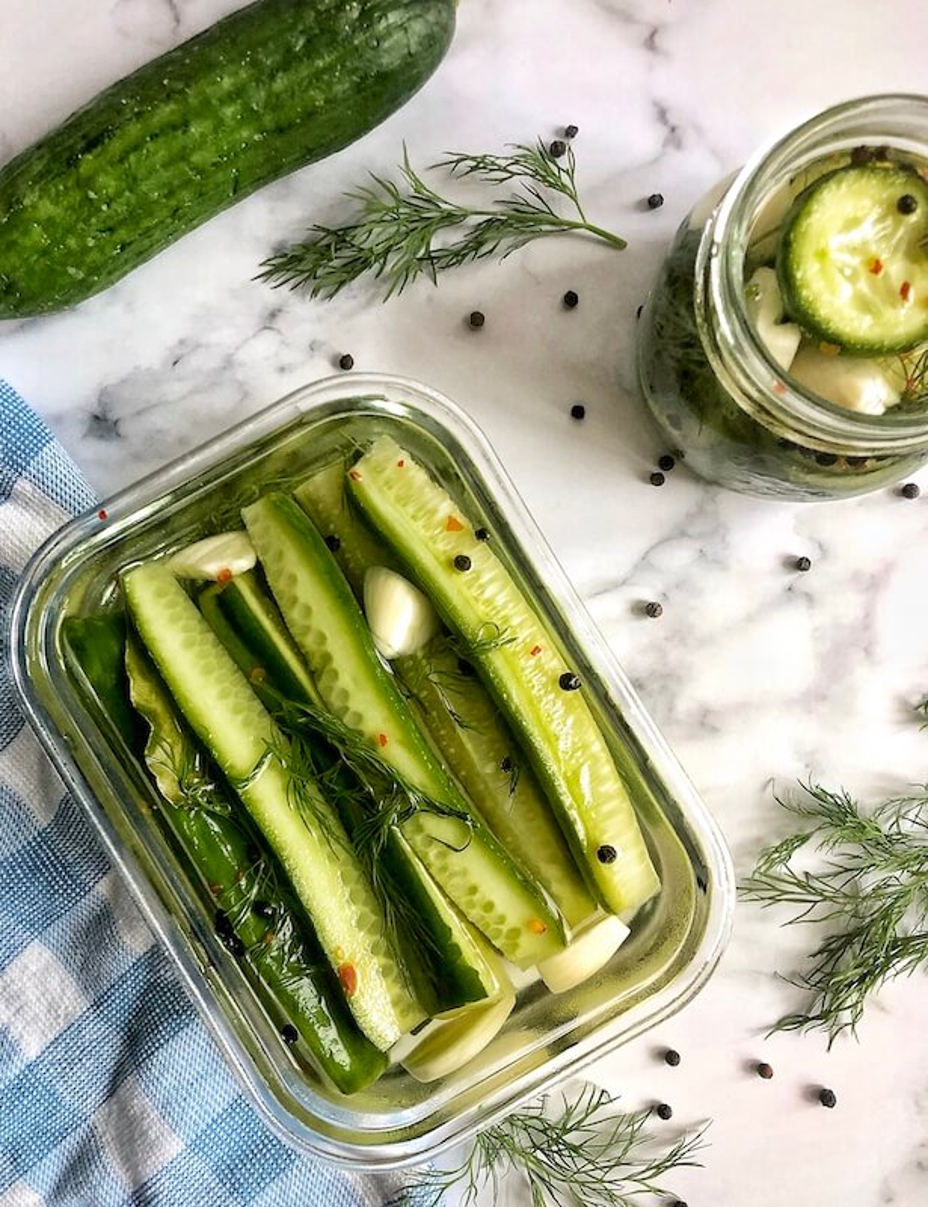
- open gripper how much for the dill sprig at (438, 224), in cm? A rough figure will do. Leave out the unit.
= 3
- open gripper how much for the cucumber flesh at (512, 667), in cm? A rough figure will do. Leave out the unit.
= 2
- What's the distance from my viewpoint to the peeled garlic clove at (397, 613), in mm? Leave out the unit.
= 444
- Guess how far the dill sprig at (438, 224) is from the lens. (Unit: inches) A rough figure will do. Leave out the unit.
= 19
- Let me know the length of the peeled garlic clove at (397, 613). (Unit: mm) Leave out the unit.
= 23
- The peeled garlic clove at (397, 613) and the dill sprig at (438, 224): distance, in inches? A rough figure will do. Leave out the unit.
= 4
